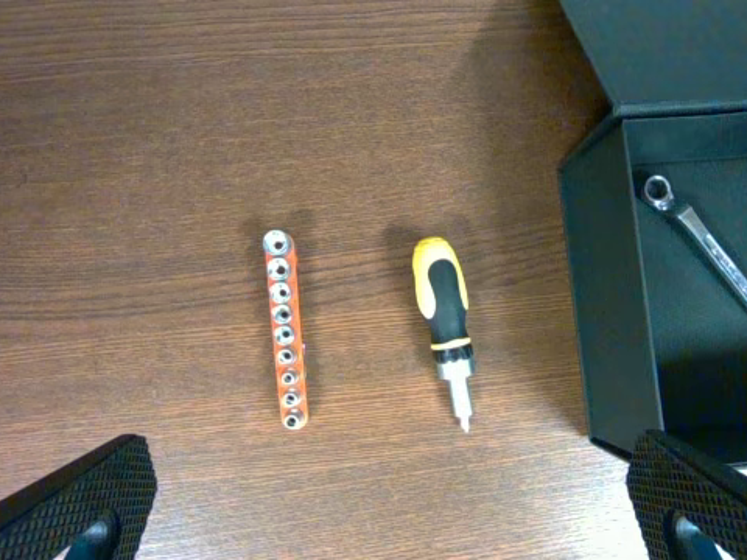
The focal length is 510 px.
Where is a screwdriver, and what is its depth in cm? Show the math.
Location: (441, 287)
Edge pixels: (430, 239), (468, 429)
Size in the image = sqrt((468 - 430)**2 + (429 - 239)**2) = 194 px
Real size ~ 12.1 cm
Depth = focal length * real size / size in the image = 510 * 12.1 / 194 = 31.8 cm
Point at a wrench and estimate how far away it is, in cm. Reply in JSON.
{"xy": [679, 212], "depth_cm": 32.3}
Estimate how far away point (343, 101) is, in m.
0.337
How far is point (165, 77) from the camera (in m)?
0.334
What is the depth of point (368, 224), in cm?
32.9
